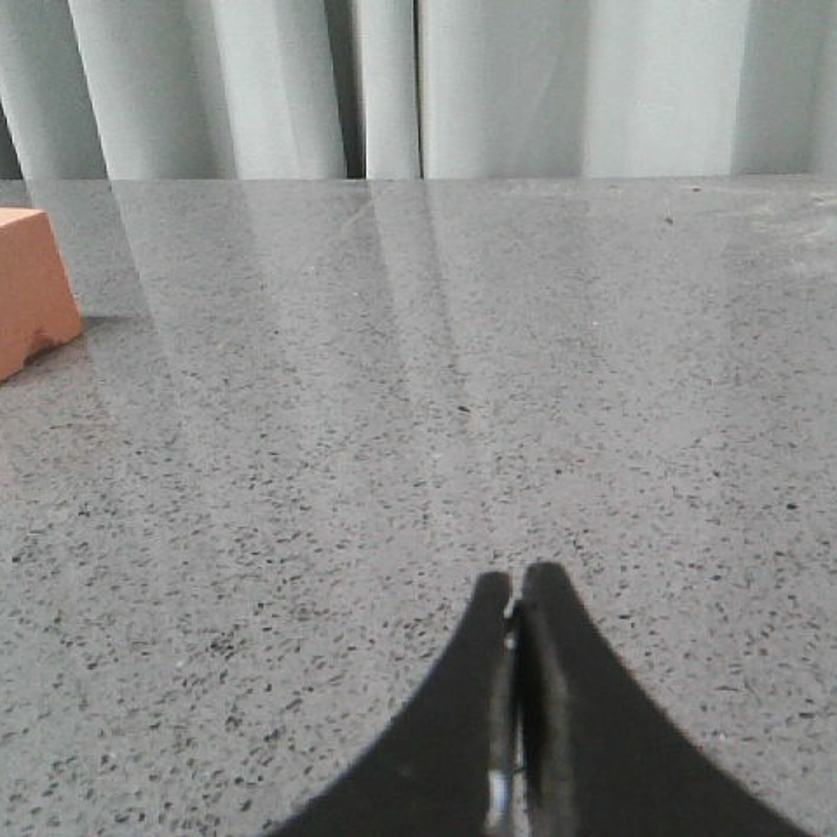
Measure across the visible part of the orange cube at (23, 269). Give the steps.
Actual size ≈ 6.6 cm
Edges: (23, 210), (23, 365)
Size in pixels = 365 - 210 = 155 px
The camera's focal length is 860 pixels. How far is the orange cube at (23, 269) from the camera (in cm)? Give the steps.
Depth = focal length × actual size / size in pixels = 860 × 6.6 / 155 = 36.6 cm
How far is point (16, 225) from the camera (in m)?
0.365
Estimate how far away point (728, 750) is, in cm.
18.8
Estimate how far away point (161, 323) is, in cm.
41.8
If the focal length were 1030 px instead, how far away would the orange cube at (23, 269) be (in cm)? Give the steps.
Depth = focal length × actual size / size in pixels = 1030 × 6.6 / 155 = 43.9 cm
